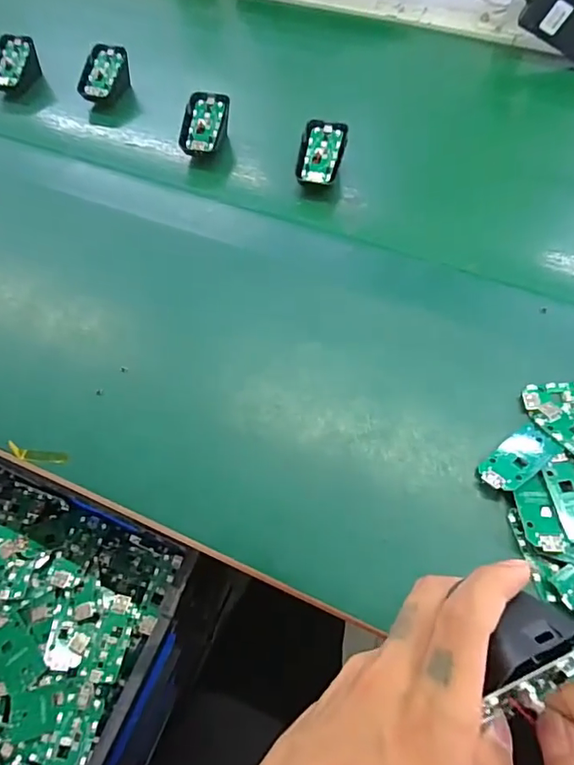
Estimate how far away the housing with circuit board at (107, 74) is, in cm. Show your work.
Edge pixels: (103, 44), (103, 105)
True size: about 7.1 cm
Apparent size = 105 - 44 = 61 px
Focal length: about 490 px
Depth = focal length * true size / apparent size = 490 * 7.1 / 61 = 57.0 cm
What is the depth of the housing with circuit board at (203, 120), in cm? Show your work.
Edge pixels: (203, 92), (203, 156)
True size: about 6.9 cm
Apparent size = 156 - 92 = 64 px
Depth = focal length * true size / apparent size = 490 * 6.9 / 64 = 52.8 cm
